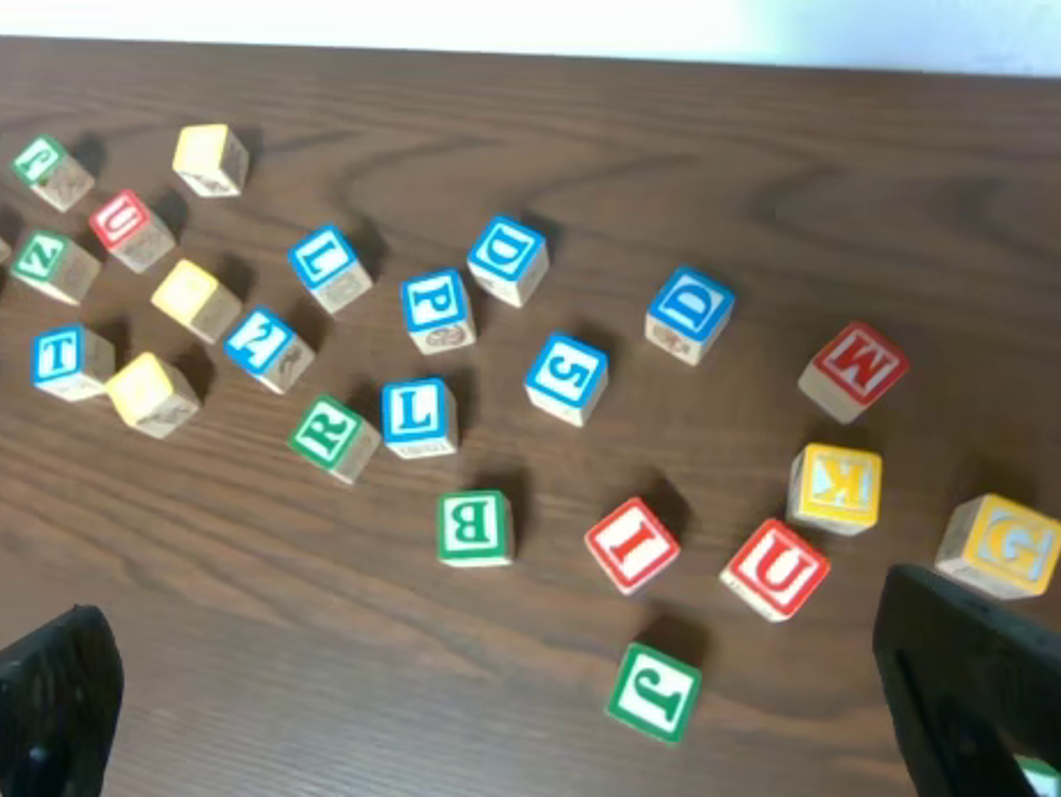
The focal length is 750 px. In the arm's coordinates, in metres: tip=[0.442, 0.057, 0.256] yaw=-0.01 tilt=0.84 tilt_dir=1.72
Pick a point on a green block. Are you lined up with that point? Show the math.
Green block: pixel (652, 703)
Where the gripper would land if lowered straight down: (579, 682)
Error right in the image ≈ 0.030 m
Error up in the image ≈ -0.009 m
Image right, in the arm's axes = (cos(yaw), sin(yaw)) = (cos(-0.01), sin(-0.01)) = (1.000, -0.010)
Image up, in the arm's axes = (-sin(yaw), cos(yaw)) = (0.010, 1.000)
Move = error right × image right + error up × image up = 0.030 × (1.000, -0.010) + (-0.009) × (0.010, 1.000) = (0.030, -0.009) m
Target = tip + move = (0.442, 0.057) + (0.030, -0.009) = (0.472, 0.048) m
Length of the move = √(0.030² + (-0.009)²) = 0.031 m
Lined up (within 0.02 m)? 0.031 ≥ 0.02, so no
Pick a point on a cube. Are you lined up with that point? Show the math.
Cube: pixel (774, 574)
Where the gripper would land if lowered straight down: (579, 682)
Error right in the image ≈ 0.083 m
Error up in the image ≈ 0.040 m
Image right, in the arm's axes = (cos(yaw), sin(yaw)) = (cos(-0.01), sin(-0.01)) = (1.000, -0.010)
Image up, in the arm's axes = (-sin(yaw), cos(yaw)) = (0.010, 1.000)
Move = error right × image right + error up × image up = 0.083 × (1.000, -0.010) + 0.040 × (0.010, 1.000) = (0.083, 0.039) m
Target = tip + move = (0.442, 0.057) + (0.083, 0.039) = (0.525, 0.096) m
Length of the move = √(0.083² + 0.039²) = 0.092 m
Lined up (within 0.02 m)? 0.092 ≥ 0.02, so no
